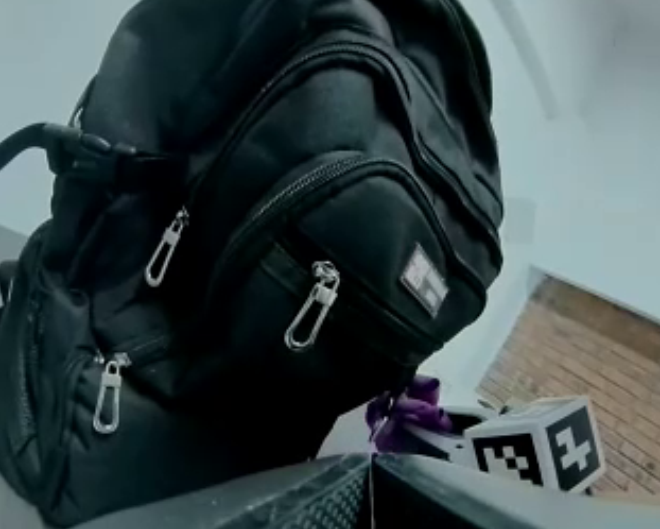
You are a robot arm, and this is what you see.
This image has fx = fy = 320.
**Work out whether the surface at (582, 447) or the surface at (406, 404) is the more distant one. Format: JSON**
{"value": "surface at (406, 404)"}

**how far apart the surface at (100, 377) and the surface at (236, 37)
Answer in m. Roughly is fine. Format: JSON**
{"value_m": 0.19}

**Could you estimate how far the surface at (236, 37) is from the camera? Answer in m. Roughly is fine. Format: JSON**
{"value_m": 0.14}

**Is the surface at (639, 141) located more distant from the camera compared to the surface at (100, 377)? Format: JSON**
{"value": true}

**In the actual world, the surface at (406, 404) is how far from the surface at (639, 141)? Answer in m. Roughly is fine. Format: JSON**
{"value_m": 1.78}

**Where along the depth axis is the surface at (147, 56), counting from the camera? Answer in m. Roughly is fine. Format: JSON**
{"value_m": 0.16}

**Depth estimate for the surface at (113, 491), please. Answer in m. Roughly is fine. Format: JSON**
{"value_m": 0.16}

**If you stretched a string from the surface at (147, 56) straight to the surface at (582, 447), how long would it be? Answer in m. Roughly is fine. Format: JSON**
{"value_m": 0.38}

